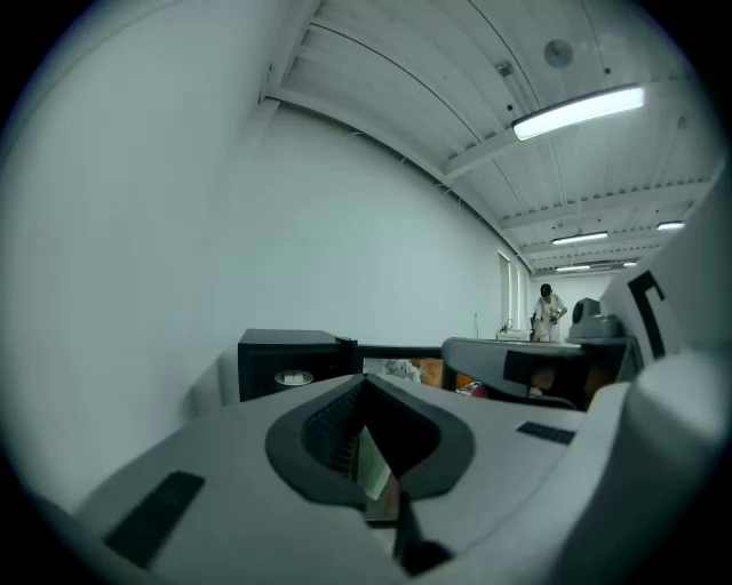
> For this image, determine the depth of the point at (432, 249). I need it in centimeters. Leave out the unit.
160.9
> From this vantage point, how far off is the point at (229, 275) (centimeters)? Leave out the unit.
76.4
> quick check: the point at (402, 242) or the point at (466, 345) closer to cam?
point at (466, 345)
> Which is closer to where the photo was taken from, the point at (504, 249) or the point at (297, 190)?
point at (297, 190)
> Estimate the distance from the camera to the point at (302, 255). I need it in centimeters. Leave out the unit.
98.1
